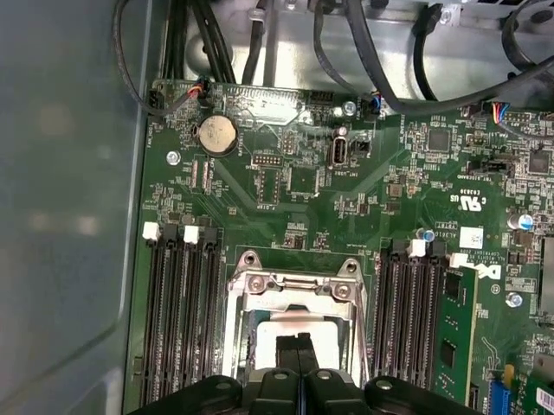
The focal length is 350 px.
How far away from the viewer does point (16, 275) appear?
103 mm

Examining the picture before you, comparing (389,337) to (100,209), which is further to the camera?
(389,337)

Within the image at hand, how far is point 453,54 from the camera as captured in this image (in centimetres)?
20.6

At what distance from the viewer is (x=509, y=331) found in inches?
7.46

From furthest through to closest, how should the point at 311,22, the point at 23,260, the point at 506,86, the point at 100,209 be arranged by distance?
the point at 311,22
the point at 506,86
the point at 100,209
the point at 23,260

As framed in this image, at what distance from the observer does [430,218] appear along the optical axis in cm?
19.0

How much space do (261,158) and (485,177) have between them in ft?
0.412

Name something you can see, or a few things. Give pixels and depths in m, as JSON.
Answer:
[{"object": "cpu cover", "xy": [294, 291], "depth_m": 0.182}]

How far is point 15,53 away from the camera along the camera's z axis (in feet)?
0.315

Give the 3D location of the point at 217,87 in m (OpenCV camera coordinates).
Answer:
(-0.032, -0.069, 0.191)

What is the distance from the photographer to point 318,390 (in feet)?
0.321

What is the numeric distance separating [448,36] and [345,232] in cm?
13.6

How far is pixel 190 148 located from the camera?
189 mm

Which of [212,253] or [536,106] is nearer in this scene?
[212,253]

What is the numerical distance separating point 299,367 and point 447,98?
0.578ft

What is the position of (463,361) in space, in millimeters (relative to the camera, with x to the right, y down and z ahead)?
(88, 71, 159)

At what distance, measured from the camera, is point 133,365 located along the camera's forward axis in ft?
0.606

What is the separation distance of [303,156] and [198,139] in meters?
0.057
